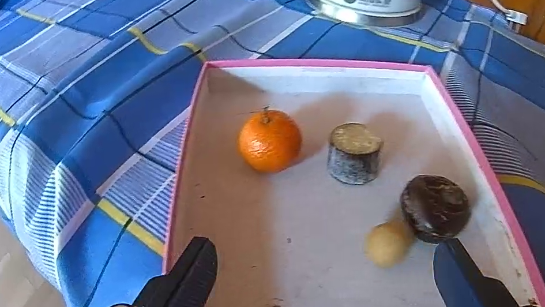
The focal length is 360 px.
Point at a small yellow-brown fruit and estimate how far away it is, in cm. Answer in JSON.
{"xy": [387, 243], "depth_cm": 18.2}
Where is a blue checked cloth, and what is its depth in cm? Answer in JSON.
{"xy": [96, 56], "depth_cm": 28.7}
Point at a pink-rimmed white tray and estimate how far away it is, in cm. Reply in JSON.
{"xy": [481, 208], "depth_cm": 21.4}
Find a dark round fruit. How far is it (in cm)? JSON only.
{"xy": [435, 207], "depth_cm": 19.2}
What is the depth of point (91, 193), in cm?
19.7
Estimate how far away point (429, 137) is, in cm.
26.8
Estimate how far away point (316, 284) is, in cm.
17.8
